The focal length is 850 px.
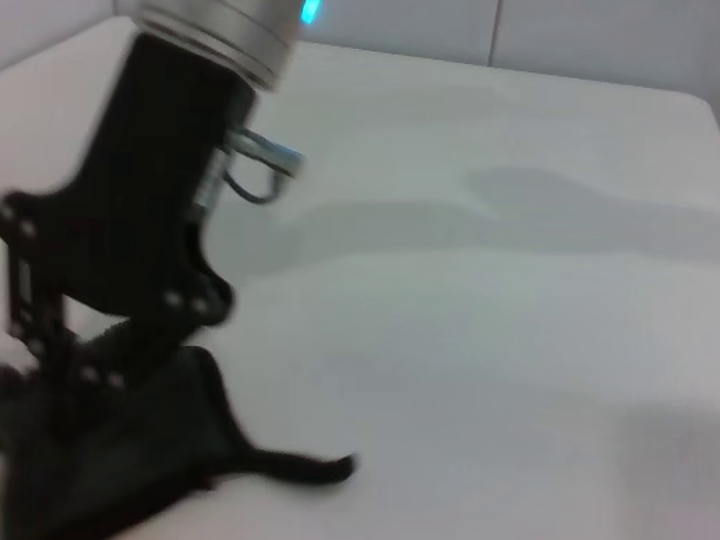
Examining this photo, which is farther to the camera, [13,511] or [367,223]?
[367,223]

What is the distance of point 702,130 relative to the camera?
28.77 inches

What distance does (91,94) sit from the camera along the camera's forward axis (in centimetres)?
68.0

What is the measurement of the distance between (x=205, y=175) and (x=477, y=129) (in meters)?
0.42

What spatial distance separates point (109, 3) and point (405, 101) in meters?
0.34

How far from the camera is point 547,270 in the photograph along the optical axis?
503 millimetres

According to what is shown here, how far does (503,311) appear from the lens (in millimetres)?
460

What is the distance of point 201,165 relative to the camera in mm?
308

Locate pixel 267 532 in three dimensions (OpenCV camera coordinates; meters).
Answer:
(-0.034, 0.097, 0.315)

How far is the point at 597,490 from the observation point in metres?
0.35

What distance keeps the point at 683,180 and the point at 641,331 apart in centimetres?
22.3

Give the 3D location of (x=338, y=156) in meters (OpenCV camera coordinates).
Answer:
(-0.016, -0.083, 0.620)

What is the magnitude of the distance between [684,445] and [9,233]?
11.59 inches

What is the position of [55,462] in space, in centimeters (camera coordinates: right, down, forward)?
(-11.4, 7.2, 32.0)

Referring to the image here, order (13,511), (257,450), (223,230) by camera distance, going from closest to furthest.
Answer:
1. (13,511)
2. (257,450)
3. (223,230)

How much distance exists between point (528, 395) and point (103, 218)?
20.9cm

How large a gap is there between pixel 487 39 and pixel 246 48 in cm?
56.0

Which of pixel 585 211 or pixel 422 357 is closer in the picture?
pixel 422 357

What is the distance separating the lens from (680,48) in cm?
79.3

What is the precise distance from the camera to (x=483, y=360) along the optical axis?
42.0cm

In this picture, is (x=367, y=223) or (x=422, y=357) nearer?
(x=422, y=357)

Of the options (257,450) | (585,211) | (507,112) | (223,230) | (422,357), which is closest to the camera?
(257,450)

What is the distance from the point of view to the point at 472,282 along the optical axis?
19.02 inches
